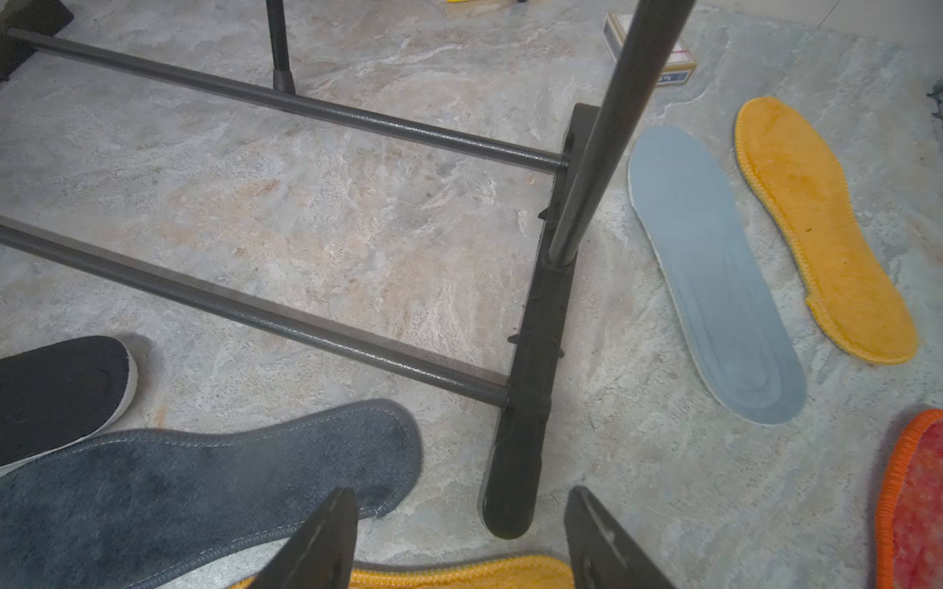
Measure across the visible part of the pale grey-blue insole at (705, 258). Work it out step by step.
Real span ≈ 25.2 cm
Opposite edges: (654, 127), (771, 423)
Span in pixels = √((771 − 654)² + (423 − 127)²) = 318 px
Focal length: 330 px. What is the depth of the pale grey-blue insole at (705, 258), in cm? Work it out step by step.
Distance = focal length × real span / span in pixels = 330 × 25.2 / 318 = 26.2 cm
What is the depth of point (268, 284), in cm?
24.8
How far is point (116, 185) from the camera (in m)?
0.28
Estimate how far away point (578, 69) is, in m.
0.35
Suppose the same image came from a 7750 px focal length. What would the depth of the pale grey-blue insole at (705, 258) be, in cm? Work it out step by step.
Distance = focal length × real span / span in pixels = 7750 × 25.2 / 318 = 614.2 cm
